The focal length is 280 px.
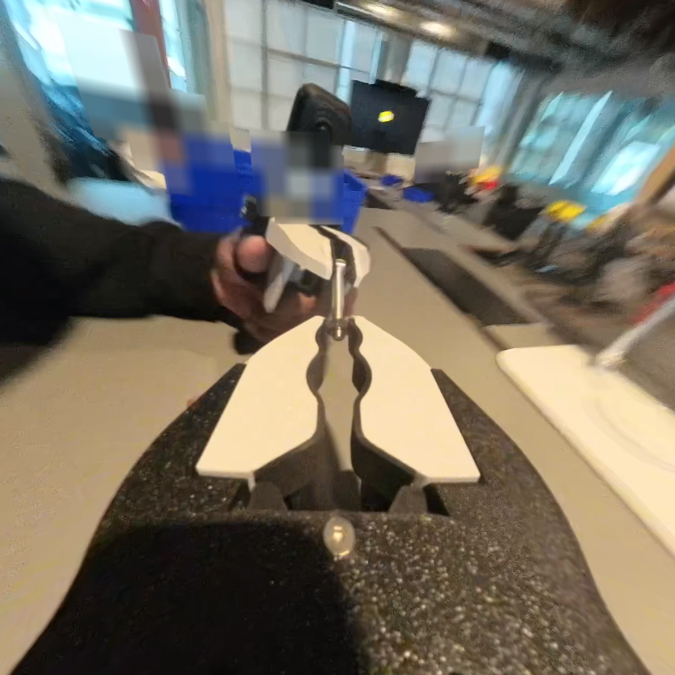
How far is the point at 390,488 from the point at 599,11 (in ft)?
23.096

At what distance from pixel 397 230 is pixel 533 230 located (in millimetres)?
5354

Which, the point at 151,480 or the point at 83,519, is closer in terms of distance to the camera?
the point at 151,480

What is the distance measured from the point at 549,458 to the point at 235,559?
0.870 ft

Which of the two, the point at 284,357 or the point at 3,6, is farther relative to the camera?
the point at 3,6

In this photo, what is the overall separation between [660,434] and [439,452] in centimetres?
32.9

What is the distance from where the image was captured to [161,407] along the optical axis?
0.664 feet

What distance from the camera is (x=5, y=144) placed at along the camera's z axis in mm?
2343

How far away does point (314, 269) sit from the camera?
14.1cm

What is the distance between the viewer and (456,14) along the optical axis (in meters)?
4.116

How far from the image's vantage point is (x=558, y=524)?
0.054m

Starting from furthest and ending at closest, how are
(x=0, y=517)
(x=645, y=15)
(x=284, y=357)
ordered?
1. (x=645, y=15)
2. (x=0, y=517)
3. (x=284, y=357)

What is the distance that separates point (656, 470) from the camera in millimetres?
229

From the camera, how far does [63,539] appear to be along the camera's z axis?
13.8 centimetres

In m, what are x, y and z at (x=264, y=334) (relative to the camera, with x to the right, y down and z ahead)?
(-0.063, -0.003, 0.243)

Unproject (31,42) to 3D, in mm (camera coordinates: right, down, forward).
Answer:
(-3127, -3016, 2890)

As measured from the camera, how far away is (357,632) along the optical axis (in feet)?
0.127

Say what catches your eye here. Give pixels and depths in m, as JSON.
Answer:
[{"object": "nut", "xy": [338, 328], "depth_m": 0.130}]
